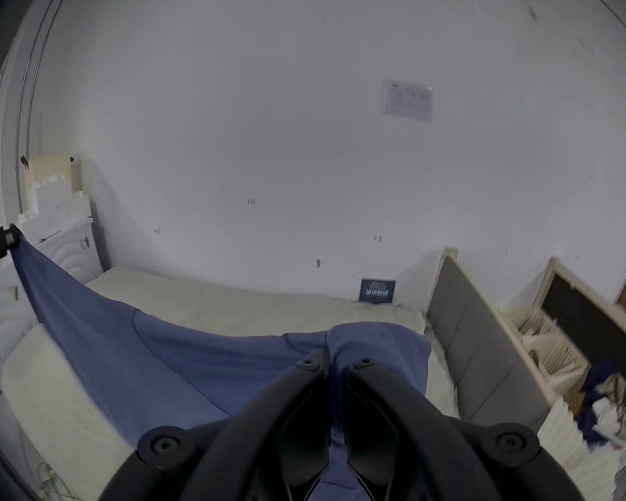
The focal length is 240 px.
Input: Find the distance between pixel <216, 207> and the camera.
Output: Approximately 44.7 inches.
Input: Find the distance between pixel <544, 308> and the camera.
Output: Approximately 39.3 inches.
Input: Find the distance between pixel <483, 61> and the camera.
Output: Approximately 26.1 inches.
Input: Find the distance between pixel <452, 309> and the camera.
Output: Approximately 31.3 inches.
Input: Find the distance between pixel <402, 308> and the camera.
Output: Approximately 43.3 inches.
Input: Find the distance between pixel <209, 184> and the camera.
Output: Approximately 43.1 inches.
